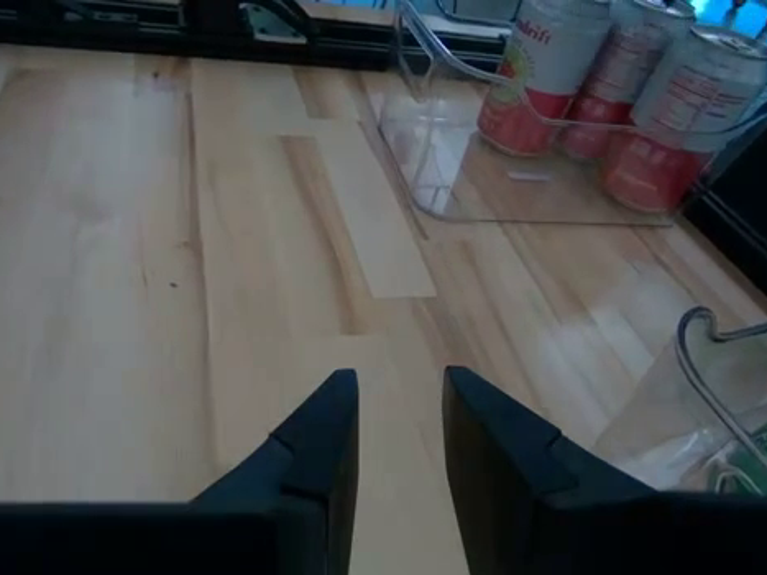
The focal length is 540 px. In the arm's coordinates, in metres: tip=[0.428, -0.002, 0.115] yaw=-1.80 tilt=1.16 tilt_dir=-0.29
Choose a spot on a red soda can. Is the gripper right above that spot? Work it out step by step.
Red soda can: at (710, 79)
Spot straight below the gripper: below the image
Gap right in the image ~ 0.237 m
Gap up in the image ~ 0.286 m
Image right, in the arm's axes = (cos(yaw), sin(yaw)) = (cos(-1.80), sin(-1.80)) = (-0.227, -0.974)
Image up, in the arm's axes = (-sin(yaw), cos(yaw)) = (0.974, -0.227)
Move = gap right * image right + gap up * image up = 0.237 * (-0.227, -0.974) + 0.286 * (0.974, -0.227) = (0.225, -0.296) m
Target = tip + move = (0.428, -0.002) + (0.225, -0.296) = (0.653, -0.298) m
Distance to move = sqrt(0.225**2 + (-0.296)**2) = 0.372 m
Lined up (within 0.02 m)? 0.372 >= 0.02, so no
